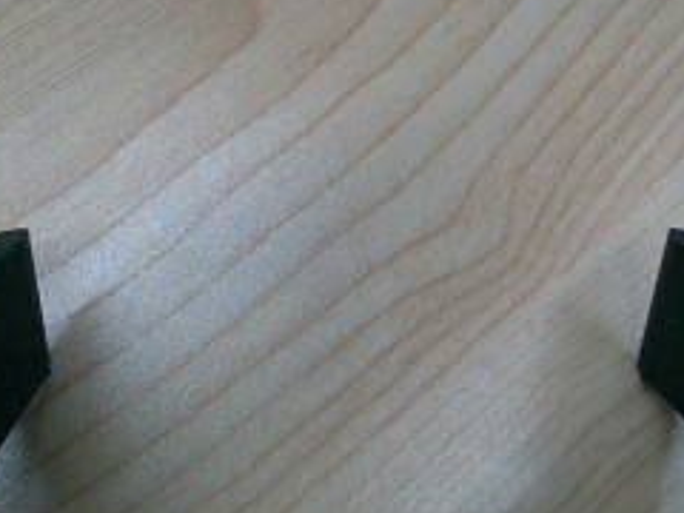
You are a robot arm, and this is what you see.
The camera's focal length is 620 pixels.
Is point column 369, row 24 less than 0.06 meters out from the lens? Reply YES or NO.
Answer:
NO.
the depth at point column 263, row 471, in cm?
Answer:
Approximately 9.2 centimeters.
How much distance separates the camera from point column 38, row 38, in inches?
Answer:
Approximately 4.7 inches.
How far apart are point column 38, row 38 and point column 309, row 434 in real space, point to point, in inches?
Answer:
Approximately 3.7 inches.
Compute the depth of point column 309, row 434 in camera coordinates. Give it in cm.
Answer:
Approximately 9.5 centimeters.
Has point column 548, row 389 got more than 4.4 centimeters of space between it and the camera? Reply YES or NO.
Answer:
YES.
